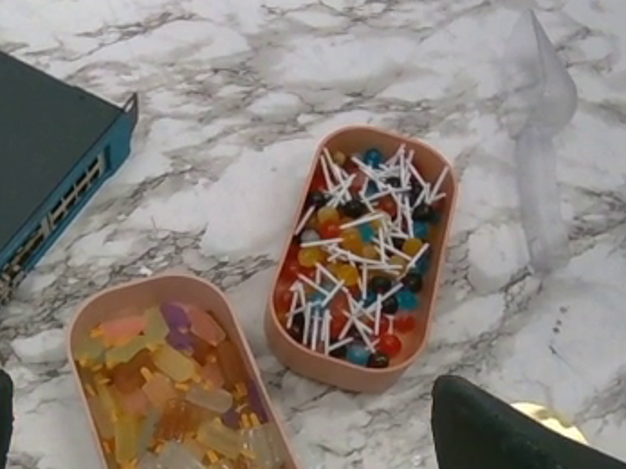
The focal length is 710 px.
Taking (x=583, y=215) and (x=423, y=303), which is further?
(x=583, y=215)

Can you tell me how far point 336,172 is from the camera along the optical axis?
0.515m

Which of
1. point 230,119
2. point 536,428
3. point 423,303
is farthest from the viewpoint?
point 230,119

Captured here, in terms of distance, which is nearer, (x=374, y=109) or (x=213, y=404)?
(x=213, y=404)

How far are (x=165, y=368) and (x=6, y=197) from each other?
0.151m

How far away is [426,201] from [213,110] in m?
0.183

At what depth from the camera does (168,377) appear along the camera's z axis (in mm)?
408

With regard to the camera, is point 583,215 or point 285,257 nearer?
point 285,257

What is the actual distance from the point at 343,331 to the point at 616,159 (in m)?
0.307

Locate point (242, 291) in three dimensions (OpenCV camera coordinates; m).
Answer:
(-0.049, 0.039, 0.481)

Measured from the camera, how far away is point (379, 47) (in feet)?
2.100

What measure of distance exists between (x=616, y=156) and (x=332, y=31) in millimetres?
262

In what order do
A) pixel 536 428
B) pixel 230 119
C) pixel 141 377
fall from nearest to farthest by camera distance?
pixel 536 428, pixel 141 377, pixel 230 119

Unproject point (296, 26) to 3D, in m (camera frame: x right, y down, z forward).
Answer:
(-0.016, -0.181, 0.637)

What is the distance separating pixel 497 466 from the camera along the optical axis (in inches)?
4.31

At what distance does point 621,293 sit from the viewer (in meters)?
0.539

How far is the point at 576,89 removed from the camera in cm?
59.1

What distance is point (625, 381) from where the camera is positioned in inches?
19.56

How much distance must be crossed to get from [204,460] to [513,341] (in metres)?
0.234

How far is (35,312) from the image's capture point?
443 millimetres

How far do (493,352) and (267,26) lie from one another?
1.111 ft

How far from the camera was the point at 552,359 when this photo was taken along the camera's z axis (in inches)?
19.51

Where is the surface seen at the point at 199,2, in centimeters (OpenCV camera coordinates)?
(-10.1, -20.2, 63.4)
